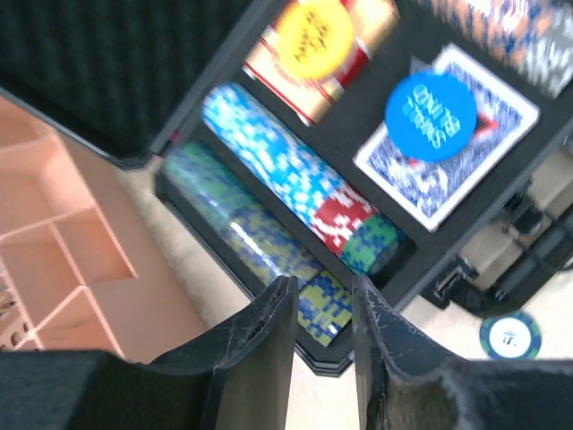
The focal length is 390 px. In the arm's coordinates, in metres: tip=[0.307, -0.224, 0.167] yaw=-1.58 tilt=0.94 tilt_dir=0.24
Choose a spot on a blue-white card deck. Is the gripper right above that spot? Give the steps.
Blue-white card deck: pixel (426, 185)
Going straight down, the gripper lands at: (381, 269)
Gap right in the image ≈ 0.029 m
Gap up in the image ≈ 0.050 m
Image right, in the arm's axes = (cos(yaw), sin(yaw)) = (cos(-1.58), sin(-1.58)) = (-0.009, -1.000)
Image up, in the arm's axes = (-sin(yaw), cos(yaw)) = (1.000, -0.009)
Move = gap right * image right + gap up * image up = 0.029 * (-0.009, -1.000) + 0.050 * (1.000, -0.009) = (0.050, -0.029) m
New position = tip + move = (0.307, -0.224) + (0.050, -0.029) = (0.357, -0.253) m
Distance to move = sqrt(0.050^2 + (-0.029)^2) = 0.058 m
Lined up (within 0.02 m)? 0.058 >= 0.02, so no
